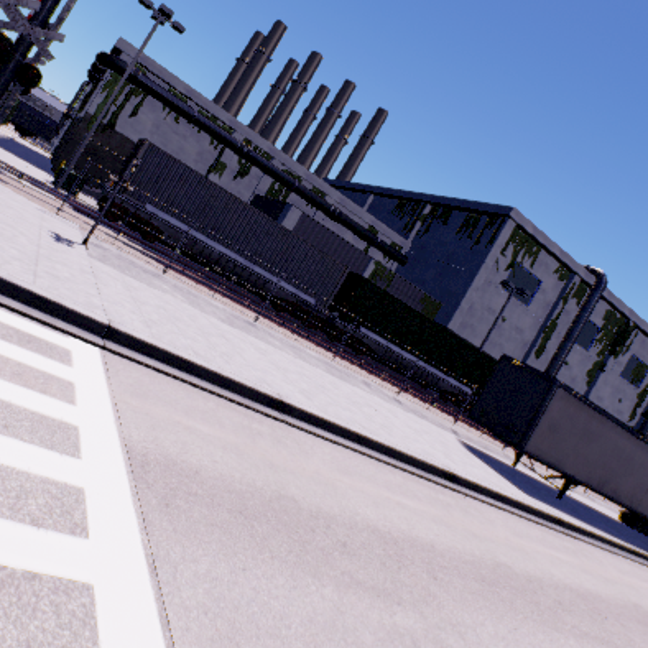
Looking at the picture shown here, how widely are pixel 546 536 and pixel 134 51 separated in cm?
3662

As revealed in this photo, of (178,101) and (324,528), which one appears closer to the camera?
(324,528)

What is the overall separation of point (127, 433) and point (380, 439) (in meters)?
7.32

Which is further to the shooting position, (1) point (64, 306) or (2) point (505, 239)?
(2) point (505, 239)

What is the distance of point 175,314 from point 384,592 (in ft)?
25.5

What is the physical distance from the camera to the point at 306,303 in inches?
1080

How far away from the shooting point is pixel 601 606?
11.3m

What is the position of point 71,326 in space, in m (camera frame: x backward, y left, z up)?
(-7.73, 3.83, 0.00)

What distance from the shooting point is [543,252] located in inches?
1821

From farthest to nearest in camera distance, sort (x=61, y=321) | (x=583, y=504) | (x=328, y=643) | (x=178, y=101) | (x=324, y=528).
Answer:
(x=178, y=101) > (x=583, y=504) > (x=61, y=321) > (x=324, y=528) > (x=328, y=643)

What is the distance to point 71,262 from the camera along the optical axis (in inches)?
427

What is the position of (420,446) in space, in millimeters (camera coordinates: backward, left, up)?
(-14646, -2432, -3055)

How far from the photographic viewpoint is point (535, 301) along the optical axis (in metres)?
47.6

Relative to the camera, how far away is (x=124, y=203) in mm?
21756

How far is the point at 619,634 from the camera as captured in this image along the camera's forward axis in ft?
33.3

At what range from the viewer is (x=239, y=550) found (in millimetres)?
5093

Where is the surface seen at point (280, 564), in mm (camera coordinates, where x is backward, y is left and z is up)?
(-5310, 442, -2209)

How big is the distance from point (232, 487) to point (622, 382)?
59460 millimetres

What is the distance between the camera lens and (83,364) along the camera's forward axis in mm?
6869

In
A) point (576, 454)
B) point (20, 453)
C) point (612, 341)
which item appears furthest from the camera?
point (612, 341)

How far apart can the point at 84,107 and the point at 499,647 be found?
4836cm

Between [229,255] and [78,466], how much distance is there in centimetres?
2062

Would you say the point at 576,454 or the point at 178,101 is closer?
the point at 576,454
